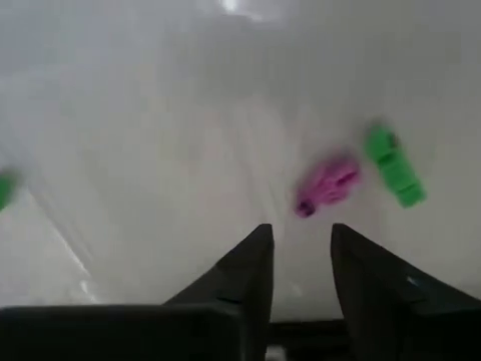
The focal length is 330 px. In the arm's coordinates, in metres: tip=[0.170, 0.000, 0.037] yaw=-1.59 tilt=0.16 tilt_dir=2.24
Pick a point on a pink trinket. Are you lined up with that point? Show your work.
Pink trinket: pixel (327, 185)
Where the gripper would land: (304, 200)
Offset right in the picture: about 0.008 m
Offset up in the picture: about 0.008 m
Picture right, in the arm's axes = (cos(yaw), sin(yaw)) = (cos(-1.59), sin(-1.59)) = (-0.019, -1.000)
Picture up, in the arm's axes = (-sin(yaw), cos(yaw)) = (1.000, -0.019)
Move = offset right * picture right + offset up * picture up = 0.008 * (-0.019, -1.000) + 0.008 * (1.000, -0.019) = (0.008, -0.008) m
Target = tip + move = (0.170, 0.000) + (0.008, -0.008) = (0.178, -0.008) m
Distance to move = sqrt(0.008^2 + (-0.008)^2) = 0.011 m
Lined up (within 0.02 m)? 0.011 < 0.02, so yes
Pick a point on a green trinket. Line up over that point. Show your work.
Green trinket: pixel (395, 164)
Where the gripper would land: (304, 200)
Offset right in the picture: about 0.033 m
Offset up in the picture: about 0.019 m
Picture right, in the arm's axes = (cos(yaw), sin(yaw)) = (cos(-1.59), sin(-1.59)) = (-0.019, -1.000)
Picture up, in the arm's axes = (-sin(yaw), cos(yaw)) = (1.000, -0.019)
Move = offset right * picture right + offset up * picture up = 0.033 * (-0.019, -1.000) + 0.019 * (1.000, -0.019) = (0.018, -0.033) m
Target = tip + move = (0.170, 0.000) + (0.018, -0.033) = (0.188, -0.033) m
Distance to move = sqrt(0.018^2 + (-0.033)^2) = 0.038 m
Lined up already (within 0.02 m)? 0.038 >= 0.02, so no
